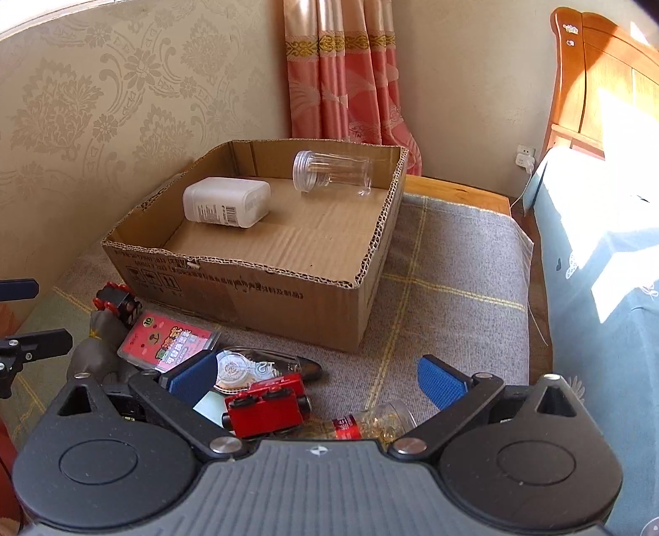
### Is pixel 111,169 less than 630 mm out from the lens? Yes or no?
yes

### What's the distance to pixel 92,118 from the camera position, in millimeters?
318 mm

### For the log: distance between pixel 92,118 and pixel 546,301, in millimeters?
1174 mm

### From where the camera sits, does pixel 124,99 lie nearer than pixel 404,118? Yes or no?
yes

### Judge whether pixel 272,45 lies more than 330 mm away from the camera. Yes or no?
yes

